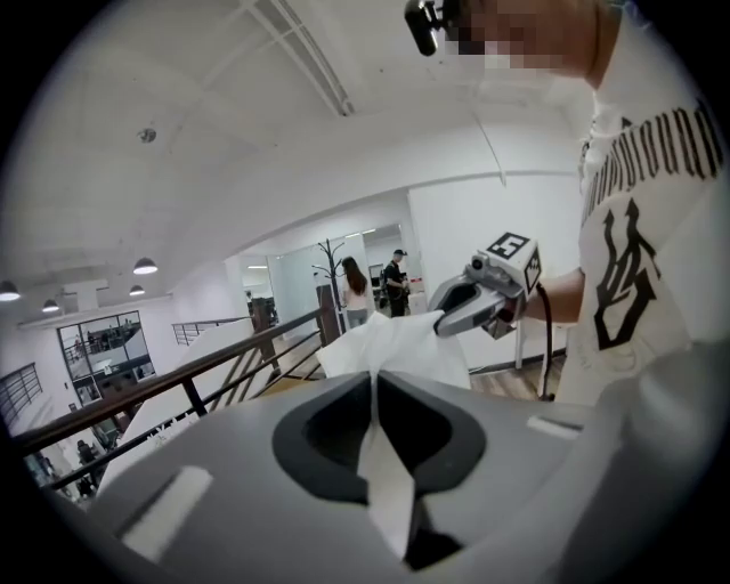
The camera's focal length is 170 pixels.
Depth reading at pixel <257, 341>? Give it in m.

1.10 m

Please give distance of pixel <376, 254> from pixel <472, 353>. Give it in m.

4.60 m

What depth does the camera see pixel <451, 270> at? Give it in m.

1.67 m

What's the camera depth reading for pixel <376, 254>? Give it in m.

5.79 m

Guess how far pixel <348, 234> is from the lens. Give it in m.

3.77 m

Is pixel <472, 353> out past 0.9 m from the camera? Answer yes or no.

yes

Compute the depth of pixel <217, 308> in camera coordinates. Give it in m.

3.31 m

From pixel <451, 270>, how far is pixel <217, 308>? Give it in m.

4.81 m

